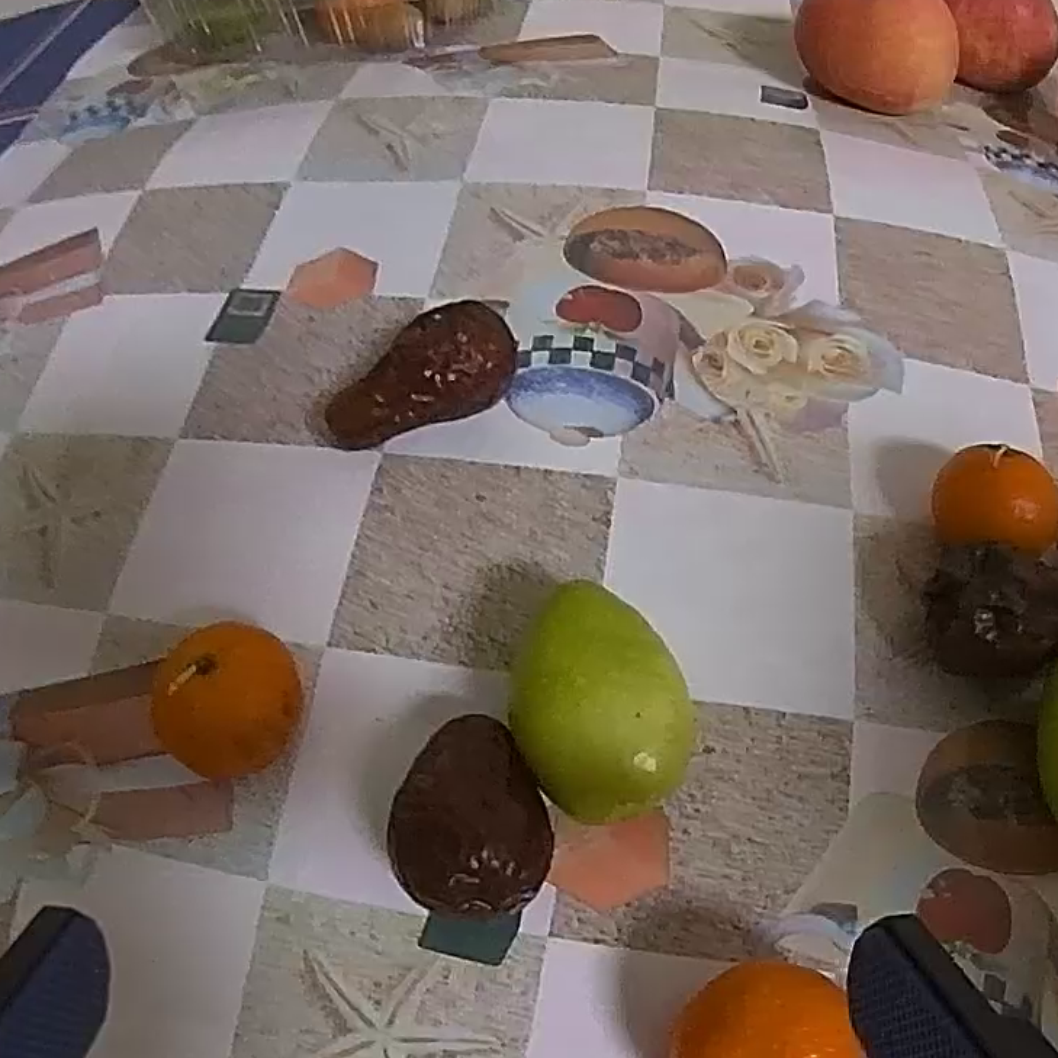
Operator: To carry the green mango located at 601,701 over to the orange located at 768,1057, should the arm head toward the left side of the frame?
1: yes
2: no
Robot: 2
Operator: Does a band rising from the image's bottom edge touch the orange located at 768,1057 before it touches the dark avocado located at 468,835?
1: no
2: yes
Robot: 2
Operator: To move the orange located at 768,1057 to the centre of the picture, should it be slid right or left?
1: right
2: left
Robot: 2
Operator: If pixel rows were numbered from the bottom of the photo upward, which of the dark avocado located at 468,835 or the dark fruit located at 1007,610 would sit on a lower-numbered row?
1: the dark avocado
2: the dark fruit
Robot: 1
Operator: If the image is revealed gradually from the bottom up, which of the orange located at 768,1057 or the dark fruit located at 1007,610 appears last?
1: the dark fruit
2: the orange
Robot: 1
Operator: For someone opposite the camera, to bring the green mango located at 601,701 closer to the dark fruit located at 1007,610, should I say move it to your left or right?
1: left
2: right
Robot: 1
